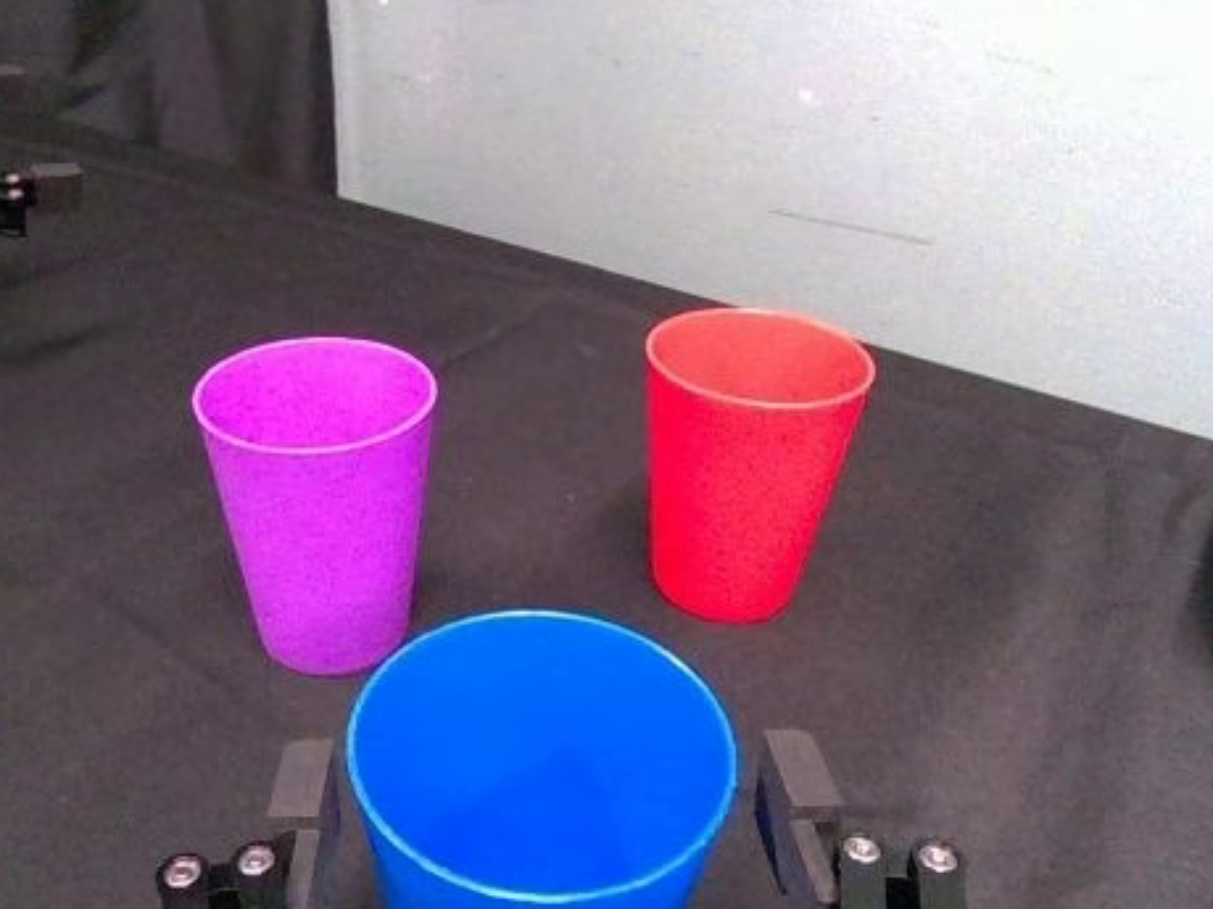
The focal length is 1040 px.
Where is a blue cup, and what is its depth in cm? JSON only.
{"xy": [539, 762], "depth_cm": 20.2}
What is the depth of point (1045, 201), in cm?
67.9
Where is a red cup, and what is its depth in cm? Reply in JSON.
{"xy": [760, 457], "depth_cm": 28.0}
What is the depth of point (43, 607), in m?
0.319
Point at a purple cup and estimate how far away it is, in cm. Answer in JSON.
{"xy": [317, 494], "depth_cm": 25.4}
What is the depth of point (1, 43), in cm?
83.1
